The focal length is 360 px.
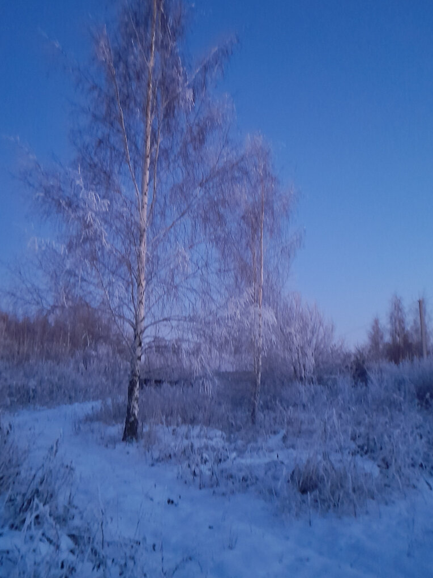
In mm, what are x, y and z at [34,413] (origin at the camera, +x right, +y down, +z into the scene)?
(-5271, 3603, 10312)

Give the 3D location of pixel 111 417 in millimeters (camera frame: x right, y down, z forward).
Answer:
(-2546, 3111, 8642)

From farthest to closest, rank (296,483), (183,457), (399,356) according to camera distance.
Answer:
(399,356), (183,457), (296,483)

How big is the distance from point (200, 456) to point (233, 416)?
13.0 ft

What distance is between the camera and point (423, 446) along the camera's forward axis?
5.88 metres

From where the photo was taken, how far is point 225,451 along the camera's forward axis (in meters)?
6.05

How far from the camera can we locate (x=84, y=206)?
6.04m

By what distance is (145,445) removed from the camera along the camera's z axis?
6303 mm

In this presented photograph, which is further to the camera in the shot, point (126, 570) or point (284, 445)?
point (284, 445)

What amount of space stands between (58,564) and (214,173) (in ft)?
20.2

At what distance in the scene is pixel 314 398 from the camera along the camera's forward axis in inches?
464

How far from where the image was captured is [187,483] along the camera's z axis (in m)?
4.94

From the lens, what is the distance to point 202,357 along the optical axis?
6384mm

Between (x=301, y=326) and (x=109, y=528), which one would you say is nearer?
(x=109, y=528)

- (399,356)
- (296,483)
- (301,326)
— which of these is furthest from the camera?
(399,356)

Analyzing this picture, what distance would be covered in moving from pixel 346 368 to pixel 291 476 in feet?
44.4

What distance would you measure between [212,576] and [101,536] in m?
1.00

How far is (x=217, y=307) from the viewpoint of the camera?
6.46m

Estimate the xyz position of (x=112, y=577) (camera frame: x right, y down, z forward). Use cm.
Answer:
(-73, 202, 249)

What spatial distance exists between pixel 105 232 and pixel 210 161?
2482 millimetres

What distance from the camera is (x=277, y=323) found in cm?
945

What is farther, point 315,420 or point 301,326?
point 301,326

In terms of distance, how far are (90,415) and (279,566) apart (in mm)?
7127
